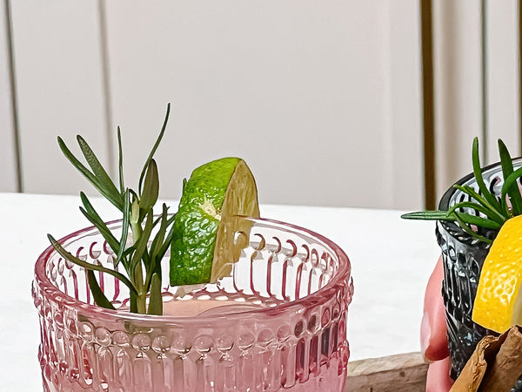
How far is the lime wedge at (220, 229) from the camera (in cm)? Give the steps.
Opposite edges: (225, 157), (204, 283)
Physical size ≈ 3.5 cm
Size in the image = √((225 − 204)² + (283 − 157)²) = 128 px
Focal length ≈ 3260 px
Depth = focal length × physical size / size in the image = 3260 × 3.5 / 128 = 89.1 cm
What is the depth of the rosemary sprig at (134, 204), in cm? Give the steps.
Opposite edges: (167, 105), (147, 314)
Physical size ≈ 5.7 cm
Size in the image = √((167 − 147)² + (314 − 105)²) = 210 px
Depth = focal length × physical size / size in the image = 3260 × 5.7 / 210 = 88.5 cm
